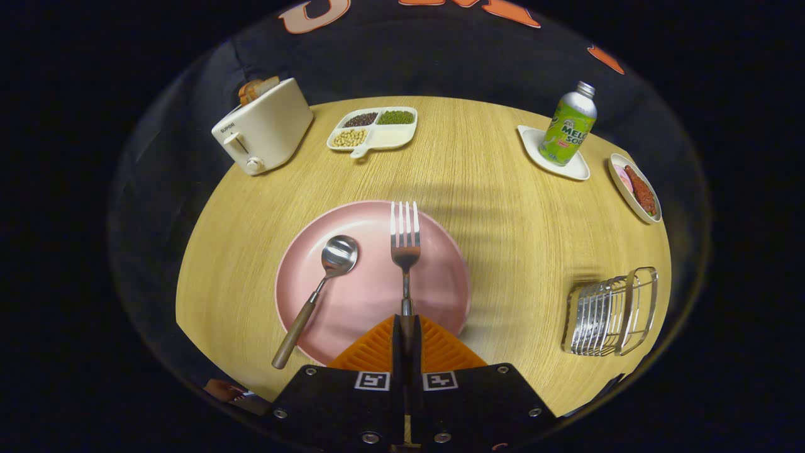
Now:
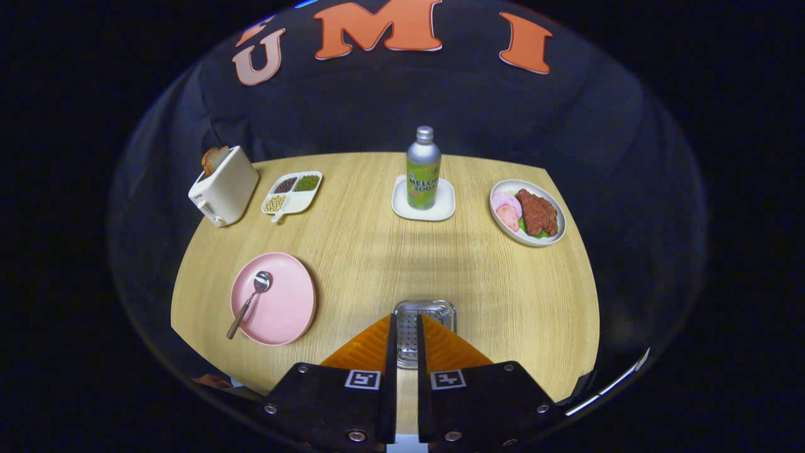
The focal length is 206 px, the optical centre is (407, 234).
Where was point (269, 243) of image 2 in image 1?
[345, 190]
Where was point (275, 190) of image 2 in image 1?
[346, 124]
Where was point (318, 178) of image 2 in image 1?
[412, 114]
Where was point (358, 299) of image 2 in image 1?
[519, 276]
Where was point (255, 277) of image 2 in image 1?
[328, 245]
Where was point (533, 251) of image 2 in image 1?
[646, 228]
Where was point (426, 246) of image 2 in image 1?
[578, 208]
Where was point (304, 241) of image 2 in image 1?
[412, 185]
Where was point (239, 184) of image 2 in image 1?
[291, 117]
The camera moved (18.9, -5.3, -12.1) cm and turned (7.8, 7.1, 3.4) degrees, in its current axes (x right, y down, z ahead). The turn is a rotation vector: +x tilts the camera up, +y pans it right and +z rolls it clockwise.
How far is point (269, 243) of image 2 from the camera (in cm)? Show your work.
In image 1: (345, 190)
Lens distortion: too large to triangulate
Estimated depth ≈ 40.1 cm
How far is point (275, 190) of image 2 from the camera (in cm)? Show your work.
In image 1: (346, 124)
Lens distortion: too large to triangulate
Estimated depth ≈ 48.5 cm
